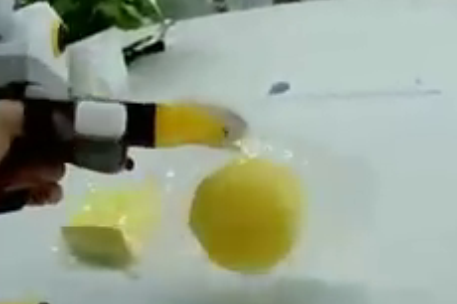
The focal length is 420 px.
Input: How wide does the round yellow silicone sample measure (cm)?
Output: Around 7.1cm
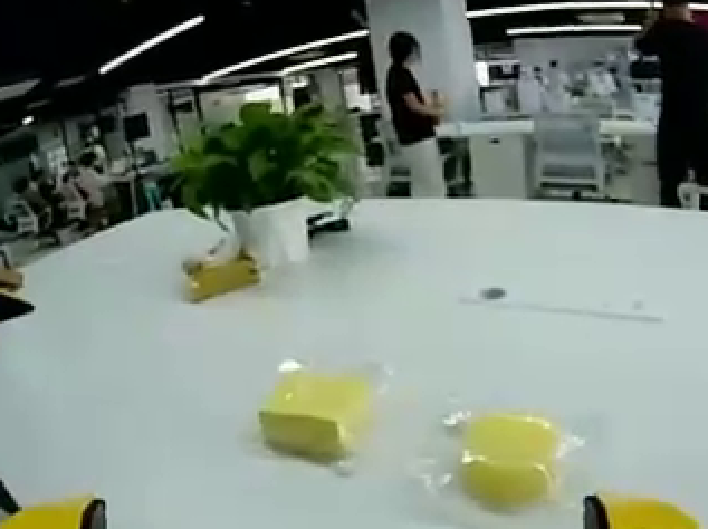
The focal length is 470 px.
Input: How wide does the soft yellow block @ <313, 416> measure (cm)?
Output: Around 9.6cm
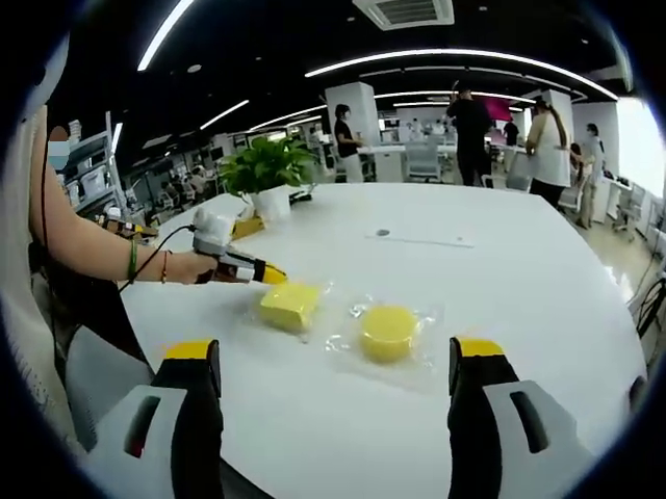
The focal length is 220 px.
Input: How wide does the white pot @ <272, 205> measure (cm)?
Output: Around 12.8cm
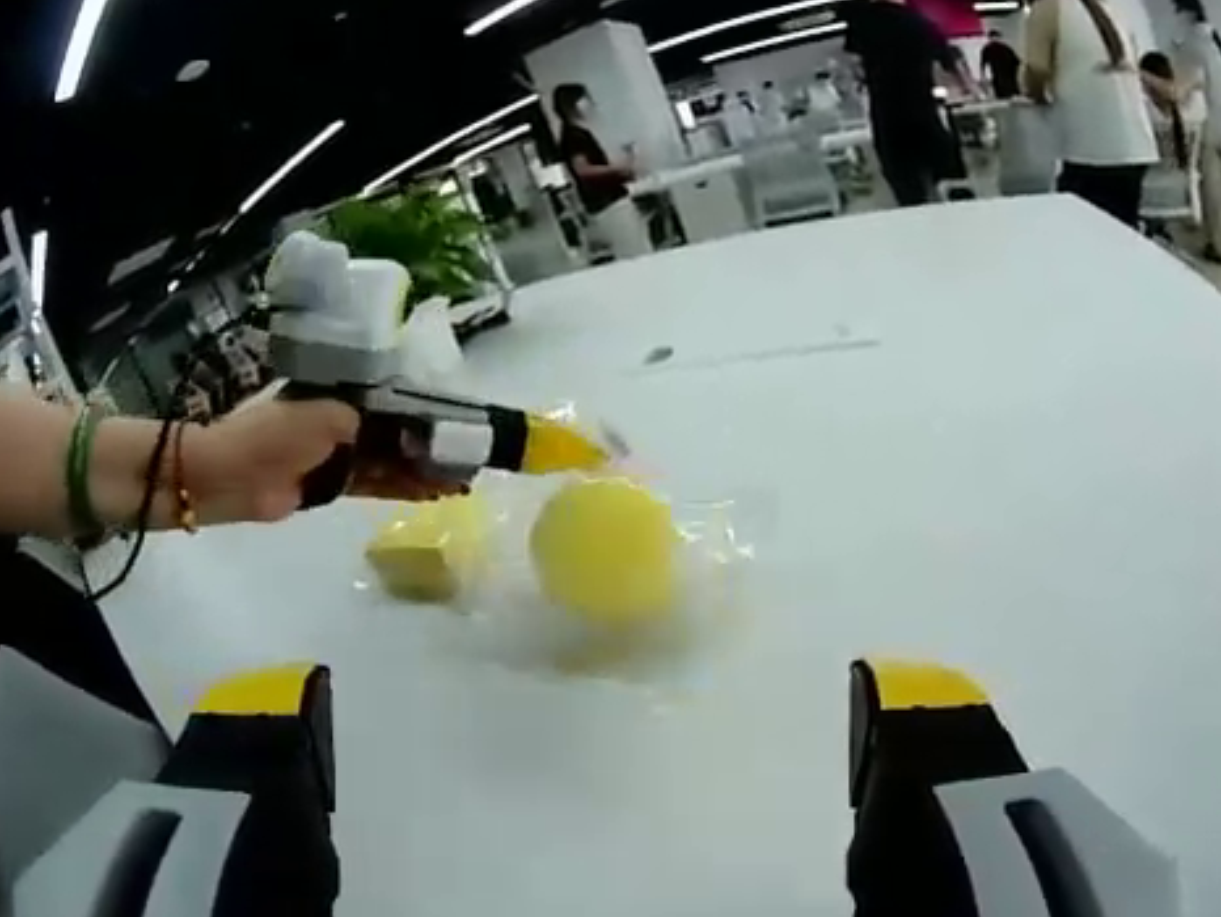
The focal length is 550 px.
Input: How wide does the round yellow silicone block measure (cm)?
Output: Around 7.5cm
